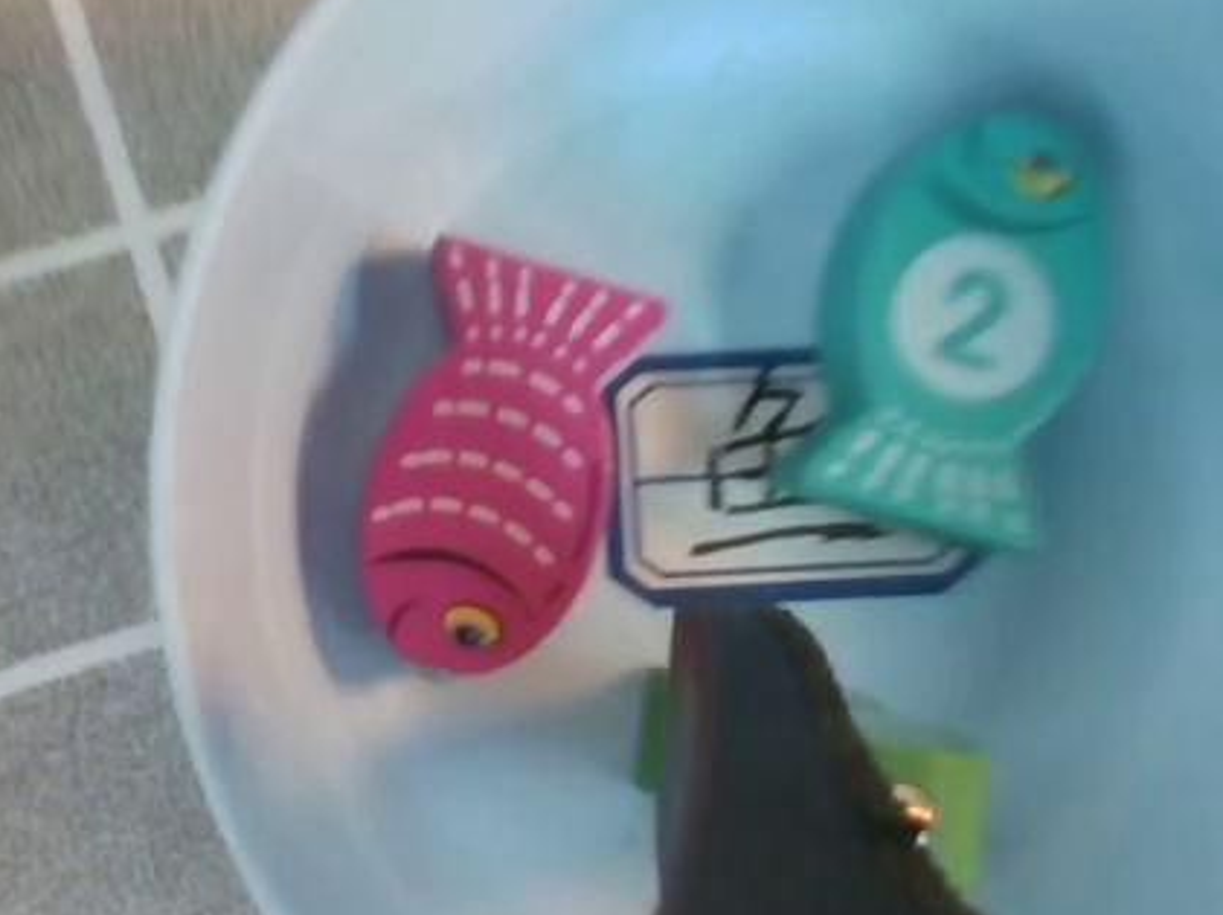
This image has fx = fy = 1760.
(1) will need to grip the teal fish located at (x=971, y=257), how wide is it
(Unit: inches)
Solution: 1.0 in
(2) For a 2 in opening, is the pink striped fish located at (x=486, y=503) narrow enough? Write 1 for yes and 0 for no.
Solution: 1
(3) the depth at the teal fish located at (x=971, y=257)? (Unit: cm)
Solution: 16.5 cm
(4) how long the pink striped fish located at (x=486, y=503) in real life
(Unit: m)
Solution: 0.038 m
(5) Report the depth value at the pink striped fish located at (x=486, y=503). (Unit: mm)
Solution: 162 mm
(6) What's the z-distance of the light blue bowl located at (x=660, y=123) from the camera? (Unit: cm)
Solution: 17.7 cm
